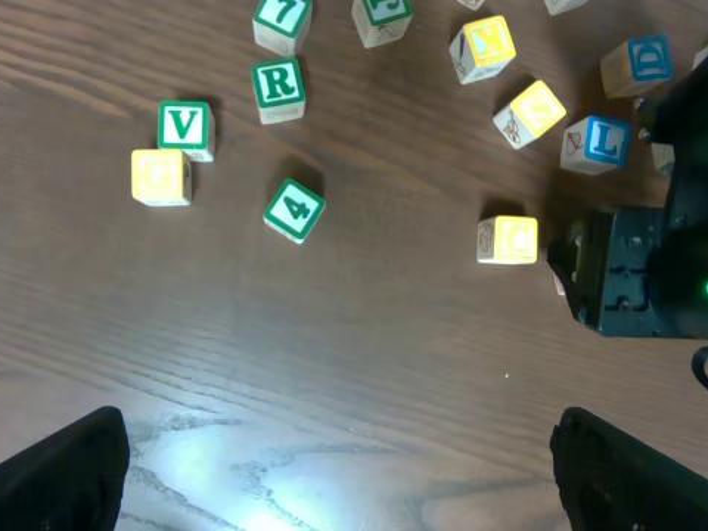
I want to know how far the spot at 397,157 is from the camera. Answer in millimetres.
The camera is 340 mm from the spot at 397,157.
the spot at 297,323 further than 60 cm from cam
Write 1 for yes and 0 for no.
0
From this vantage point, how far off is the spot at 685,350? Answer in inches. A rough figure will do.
Its depth is about 14 in.
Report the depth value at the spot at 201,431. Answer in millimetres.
Looks like 315 mm.
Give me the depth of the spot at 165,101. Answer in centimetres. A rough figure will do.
I'd estimate 29 cm.
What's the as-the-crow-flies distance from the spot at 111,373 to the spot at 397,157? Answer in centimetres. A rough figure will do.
Just about 24 cm.
